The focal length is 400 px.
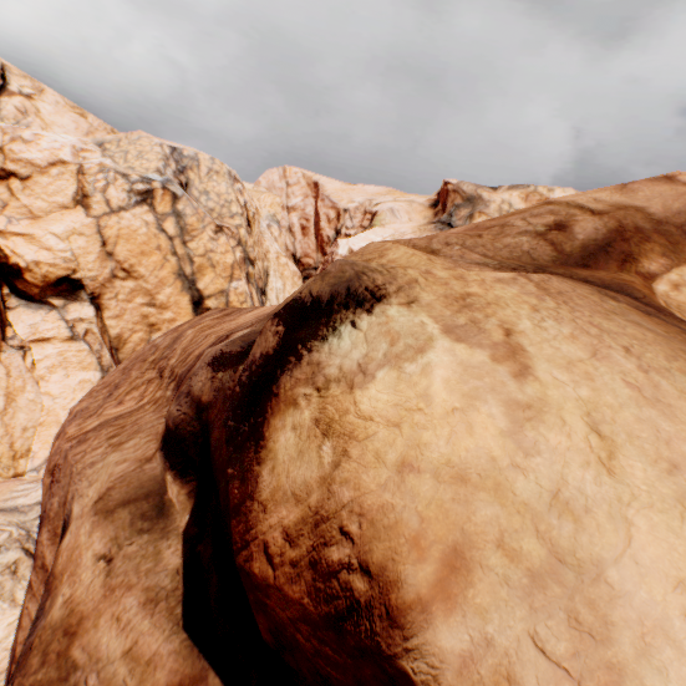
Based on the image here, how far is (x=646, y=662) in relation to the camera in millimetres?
1033

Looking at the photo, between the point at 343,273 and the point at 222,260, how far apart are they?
100 ft

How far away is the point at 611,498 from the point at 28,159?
101ft

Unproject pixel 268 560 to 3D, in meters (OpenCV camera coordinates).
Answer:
(-0.30, 0.89, 1.67)

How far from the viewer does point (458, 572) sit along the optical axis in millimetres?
1242

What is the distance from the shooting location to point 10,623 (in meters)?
13.2

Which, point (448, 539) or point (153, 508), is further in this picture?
point (153, 508)

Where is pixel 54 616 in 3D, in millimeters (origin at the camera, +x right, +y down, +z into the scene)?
(-2731, 2597, 3967)

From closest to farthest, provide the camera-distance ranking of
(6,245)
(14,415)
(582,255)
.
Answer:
1. (582,255)
2. (14,415)
3. (6,245)

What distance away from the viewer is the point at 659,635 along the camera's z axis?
106cm

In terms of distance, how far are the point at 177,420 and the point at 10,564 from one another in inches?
572

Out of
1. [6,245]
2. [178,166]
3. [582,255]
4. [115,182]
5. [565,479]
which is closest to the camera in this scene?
[565,479]

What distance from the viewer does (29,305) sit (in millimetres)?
23057

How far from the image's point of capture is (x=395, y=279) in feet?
8.18

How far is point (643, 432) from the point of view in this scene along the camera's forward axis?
60.7 inches

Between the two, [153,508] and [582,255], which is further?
[153,508]

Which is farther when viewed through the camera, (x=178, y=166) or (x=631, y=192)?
(x=178, y=166)

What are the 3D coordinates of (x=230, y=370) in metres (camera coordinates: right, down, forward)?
(-1.09, 0.26, 3.96)

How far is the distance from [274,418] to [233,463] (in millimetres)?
366

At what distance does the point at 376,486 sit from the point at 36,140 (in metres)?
31.0

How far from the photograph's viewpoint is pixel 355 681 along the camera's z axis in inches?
54.7

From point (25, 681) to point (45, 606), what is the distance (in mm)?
869

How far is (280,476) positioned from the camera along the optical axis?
184cm
